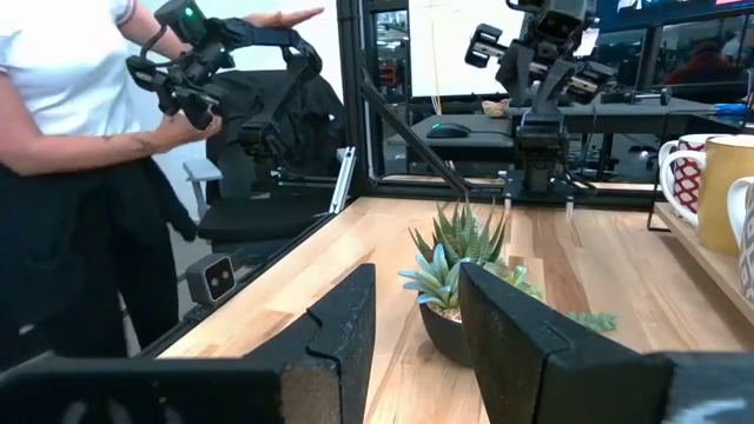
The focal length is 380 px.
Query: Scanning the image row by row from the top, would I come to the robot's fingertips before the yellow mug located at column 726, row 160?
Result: no
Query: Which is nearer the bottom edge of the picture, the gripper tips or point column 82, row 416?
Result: point column 82, row 416
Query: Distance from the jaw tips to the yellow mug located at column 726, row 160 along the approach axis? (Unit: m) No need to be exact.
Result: 0.29 m
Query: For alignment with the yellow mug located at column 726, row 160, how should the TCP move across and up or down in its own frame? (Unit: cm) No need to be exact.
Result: 34 cm to the right / 3 cm down
